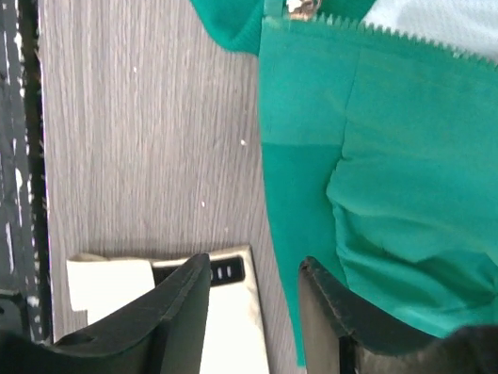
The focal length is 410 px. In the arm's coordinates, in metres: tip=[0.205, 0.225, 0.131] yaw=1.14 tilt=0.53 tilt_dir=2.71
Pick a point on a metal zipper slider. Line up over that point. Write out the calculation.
Metal zipper slider: at (304, 3)
Going straight down, the gripper lands at: (254, 178)
Offset right in the picture ≈ 0.021 m
Offset up in the picture ≈ 0.092 m
Picture right, in the arm's axes = (cos(yaw), sin(yaw)) = (cos(1.14), sin(1.14)) = (0.418, 0.909)
Picture up, in the arm's axes = (-sin(yaw), cos(yaw)) = (-0.909, 0.418)
Move = offset right * picture right + offset up * picture up = 0.021 * (0.418, 0.909) + 0.092 * (-0.909, 0.418) = (-0.075, 0.058) m
Goal = tip + move = (0.205, 0.225) + (-0.075, 0.058) = (0.130, 0.283) m
Length of the move = sqrt((-0.075)^2 + 0.058^2) = 0.095 m
Lined up before the move (within 0.02 m)? 0.095 >= 0.02, so no
